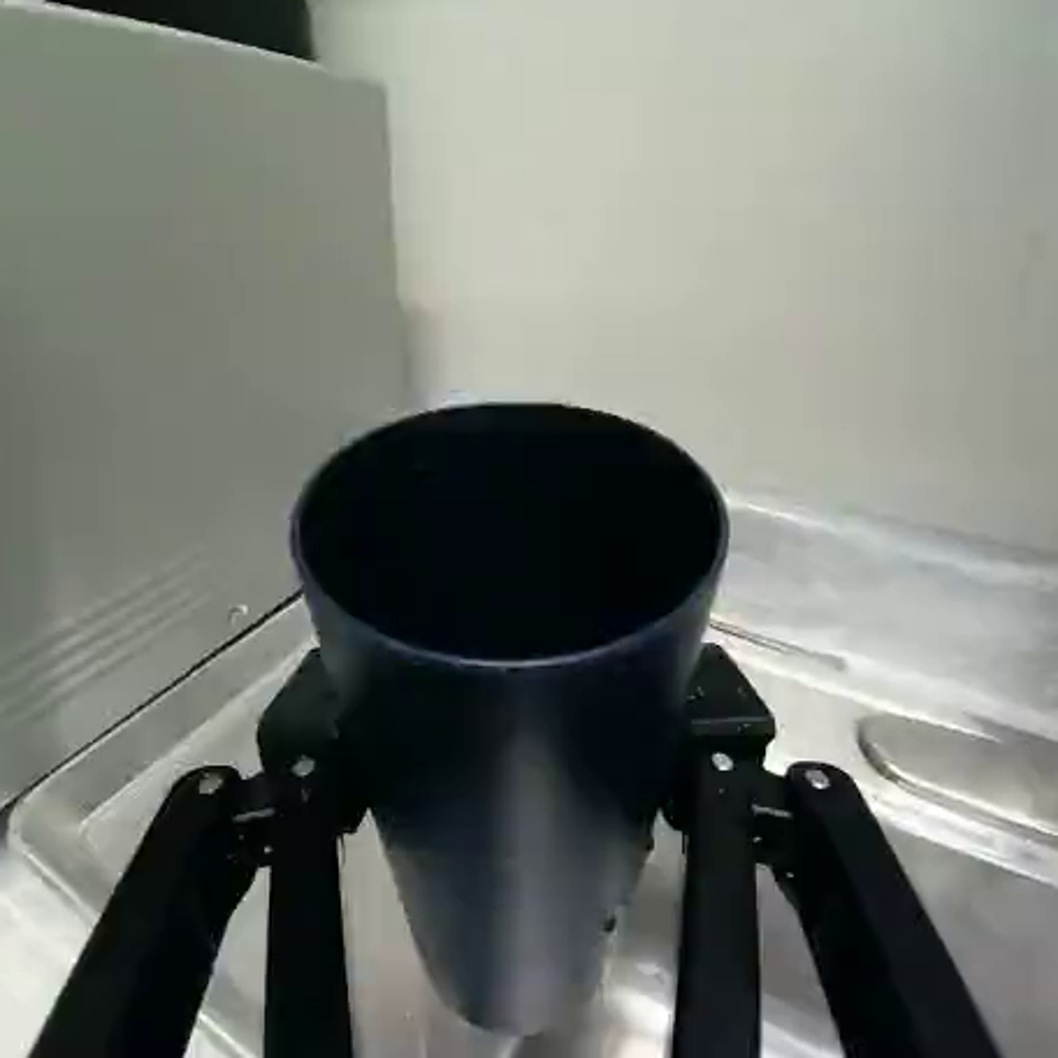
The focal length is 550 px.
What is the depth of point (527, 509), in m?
0.145
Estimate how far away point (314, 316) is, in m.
0.316
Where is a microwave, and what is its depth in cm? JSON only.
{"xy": [45, 409], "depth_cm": 21.4}
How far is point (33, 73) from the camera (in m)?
0.181
